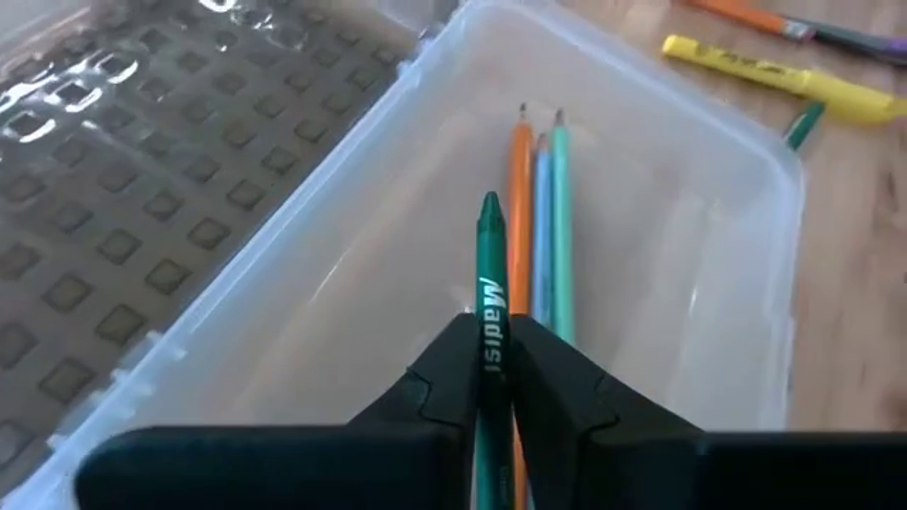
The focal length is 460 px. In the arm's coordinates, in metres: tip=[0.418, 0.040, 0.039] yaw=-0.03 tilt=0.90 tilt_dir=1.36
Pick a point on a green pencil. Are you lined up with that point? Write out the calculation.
Green pencil: at (489, 262)
Going straight down, the gripper lands at: (466, 378)
Offset right in the image ≈ -0.004 m
Offset up in the image ≈ 0.015 m
Image right, in the arm's axes = (cos(yaw), sin(yaw)) = (cos(-0.03), sin(-0.03)) = (1.000, -0.030)
Image up, in the arm's axes = (-sin(yaw), cos(yaw)) = (0.030, 1.000)
Move = offset right * image right + offset up * image up = -0.004 * (1.000, -0.030) + 0.015 * (0.030, 1.000) = (-0.004, 0.015) m
New position = tip + move = (0.418, 0.040) + (-0.004, 0.015) = (0.414, 0.055) m
Length of the move = sqrt((-0.004)^2 + 0.015^2) = 0.016 m
Lined up (within 0.02 m)? 0.016 < 0.02, so yes
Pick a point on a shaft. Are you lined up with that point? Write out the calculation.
Shaft: at (491, 315)
Going straight down, the gripper lands at: (466, 378)
Offset right in the image ≈ -0.005 m (as if seen from straight overhead; perspective puts the point's pixel right of the landing spot)
Offset up in the image ≈ 0.001 m
Image right, in the arm's axes = (cos(yaw), sin(yaw)) = (cos(-0.03), sin(-0.03)) = (1.000, -0.030)
Image up, in the arm's axes = (-sin(yaw), cos(yaw)) = (0.030, 1.000)
Move = offset right * image right + offset up * image up = -0.005 * (1.000, -0.030) + 0.001 * (0.030, 1.000) = (-0.005, 0.001) m
New position = tip + move = (0.418, 0.040) + (-0.005, 0.001) = (0.413, 0.041) m
Length of the move = sqrt((-0.005)^2 + 0.001^2) = 0.005 m
Lined up (within 0.02 m)? 0.005 < 0.02, so yes
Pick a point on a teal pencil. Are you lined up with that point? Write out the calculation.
Teal pencil: at (561, 213)
Going straight down, the gripper lands at: (466, 378)
Offset right in the image ≈ 0.030 m
Offset up in the image ≈ 0.054 m
Image right, in the arm's axes = (cos(yaw), sin(yaw)) = (cos(-0.03), sin(-0.03)) = (1.000, -0.030)
Image up, in the arm's axes = (-sin(yaw), cos(yaw)) = (0.030, 1.000)
Move = offset right * image right + offset up * image up = 0.030 * (1.000, -0.030) + 0.054 * (0.030, 1.000) = (0.032, 0.053) m
New position = tip + move = (0.418, 0.040) + (0.032, 0.053) = (0.450, 0.093) m
Length of the move = sqrt(0.032^2 + 0.053^2) = 0.062 m
Lined up (within 0.02 m)? 0.062 >= 0.02, so no
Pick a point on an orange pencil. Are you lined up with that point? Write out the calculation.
Orange pencil: at (520, 213)
Going straight down, the gripper lands at: (466, 378)
Offset right in the image ≈ 0.016 m
Offset up in the image ≈ 0.055 m
Image right, in the arm's axes = (cos(yaw), sin(yaw)) = (cos(-0.03), sin(-0.03)) = (1.000, -0.030)
Image up, in the arm's axes = (-sin(yaw), cos(yaw)) = (0.030, 1.000)
Move = offset right * image right + offset up * image up = 0.016 * (1.000, -0.030) + 0.055 * (0.030, 1.000) = (0.018, 0.055) m
New position = tip + move = (0.418, 0.040) + (0.018, 0.055) = (0.436, 0.095) m
Length of the move = sqrt(0.018^2 + 0.055^2) = 0.058 m
Lined up (within 0.02 m)? 0.058 >= 0.02, so no
